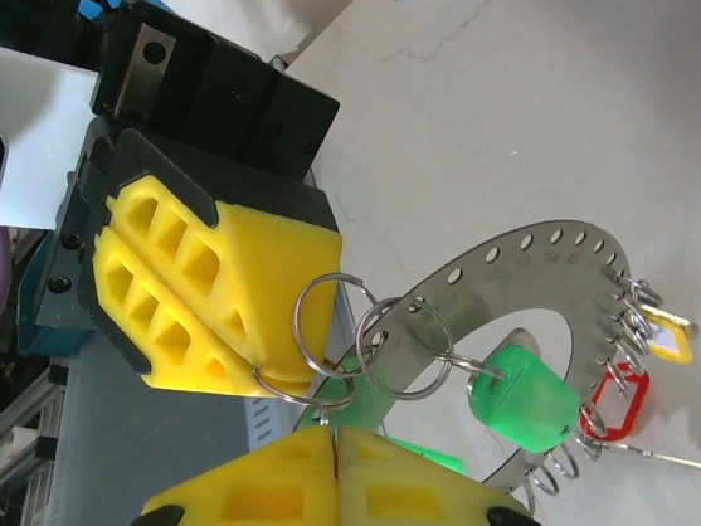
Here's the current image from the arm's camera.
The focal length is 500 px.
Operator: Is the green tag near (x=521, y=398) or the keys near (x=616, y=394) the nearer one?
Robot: Depth-wise, of the green tag near (x=521, y=398) and the keys near (x=616, y=394), the nearer is the green tag.
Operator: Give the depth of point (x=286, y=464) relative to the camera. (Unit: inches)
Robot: The distance between the lens and point (x=286, y=464) is 2.9in.
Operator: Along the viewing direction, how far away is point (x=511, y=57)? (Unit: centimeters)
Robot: From the lens, point (x=511, y=57) is about 39.1cm away.
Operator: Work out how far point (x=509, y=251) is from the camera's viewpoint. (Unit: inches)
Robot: Point (x=509, y=251) sits 4.8in from the camera.
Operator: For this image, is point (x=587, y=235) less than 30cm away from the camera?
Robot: yes
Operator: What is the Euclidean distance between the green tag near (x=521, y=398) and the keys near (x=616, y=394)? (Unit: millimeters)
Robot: Taking depth into account, the green tag near (x=521, y=398) and the keys near (x=616, y=394) are 151mm apart.
